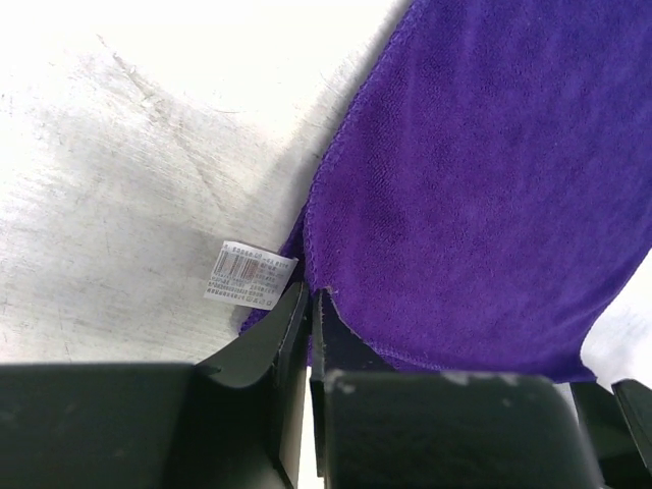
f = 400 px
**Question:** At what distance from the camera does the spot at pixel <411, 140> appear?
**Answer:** 161 mm

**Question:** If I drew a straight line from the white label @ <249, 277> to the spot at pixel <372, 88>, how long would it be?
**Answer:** 86 mm

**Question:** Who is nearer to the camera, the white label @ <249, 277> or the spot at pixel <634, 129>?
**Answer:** The white label @ <249, 277>

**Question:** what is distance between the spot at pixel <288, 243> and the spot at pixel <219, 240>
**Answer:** 28 mm

